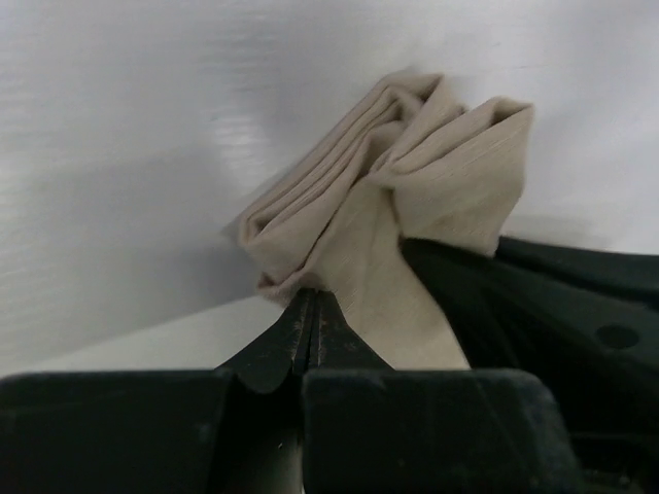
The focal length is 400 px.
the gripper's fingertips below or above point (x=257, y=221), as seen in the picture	below
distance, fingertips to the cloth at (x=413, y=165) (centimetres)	5.8
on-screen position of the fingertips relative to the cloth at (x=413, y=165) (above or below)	below
